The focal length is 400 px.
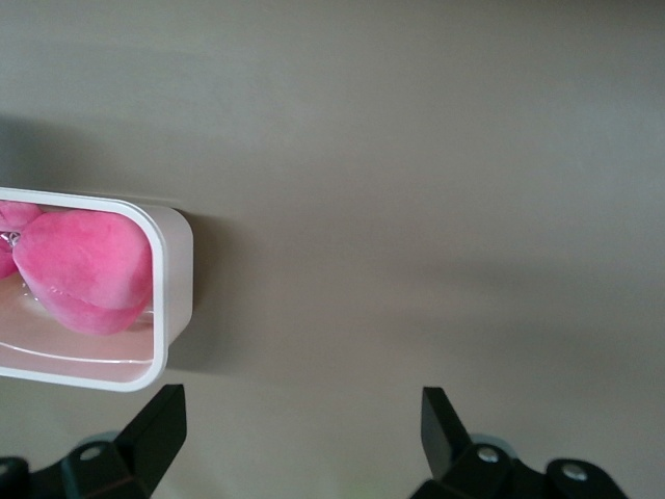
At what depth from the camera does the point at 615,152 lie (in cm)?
51.3

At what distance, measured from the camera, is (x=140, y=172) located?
57.8 cm

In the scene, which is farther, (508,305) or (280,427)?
(280,427)

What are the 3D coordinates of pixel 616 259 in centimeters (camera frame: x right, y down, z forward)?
(38.2, 1.1, 54.1)

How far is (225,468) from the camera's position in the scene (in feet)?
2.206

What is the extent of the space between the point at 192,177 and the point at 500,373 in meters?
0.532

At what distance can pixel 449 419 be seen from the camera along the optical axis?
120 millimetres

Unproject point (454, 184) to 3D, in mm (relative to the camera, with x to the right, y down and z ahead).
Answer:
(161, -90, 541)

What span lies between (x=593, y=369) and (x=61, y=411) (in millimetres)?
853

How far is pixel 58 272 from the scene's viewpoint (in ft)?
1.530

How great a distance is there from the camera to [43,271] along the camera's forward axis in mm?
468

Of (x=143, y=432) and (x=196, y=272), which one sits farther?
(x=196, y=272)

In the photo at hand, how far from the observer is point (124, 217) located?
18.48 inches

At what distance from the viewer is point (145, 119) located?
56.2 centimetres

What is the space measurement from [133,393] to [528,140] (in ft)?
2.328

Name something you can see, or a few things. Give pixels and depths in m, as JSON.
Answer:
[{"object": "plush", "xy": [84, 270], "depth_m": 0.466}, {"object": "tub", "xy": [157, 301], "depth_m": 0.453}]

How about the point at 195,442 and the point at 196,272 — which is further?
the point at 195,442

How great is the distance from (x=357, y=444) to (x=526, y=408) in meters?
0.264
